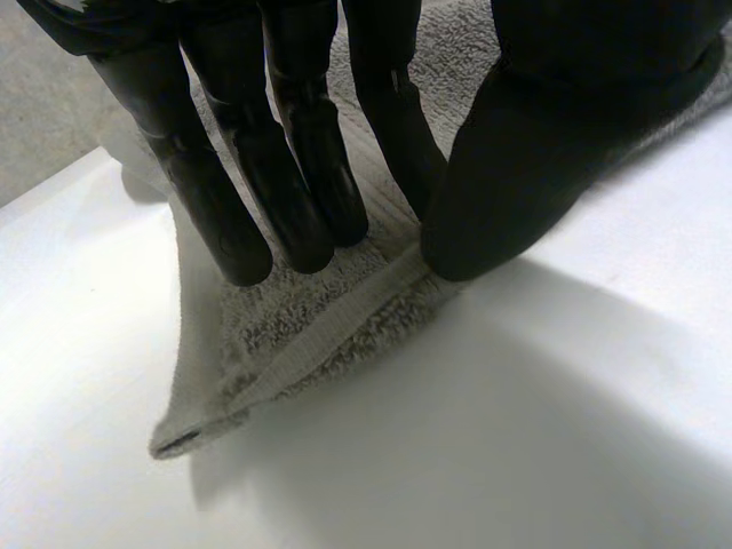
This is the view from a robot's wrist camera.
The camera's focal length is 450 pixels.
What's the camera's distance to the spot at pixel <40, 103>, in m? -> roughly 0.530 metres
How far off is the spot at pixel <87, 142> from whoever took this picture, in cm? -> roughly 56.7 centimetres
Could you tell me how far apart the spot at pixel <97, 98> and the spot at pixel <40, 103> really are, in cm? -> roughly 6.1 centimetres
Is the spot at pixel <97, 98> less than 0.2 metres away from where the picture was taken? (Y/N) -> N
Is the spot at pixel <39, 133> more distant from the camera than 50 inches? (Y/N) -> N
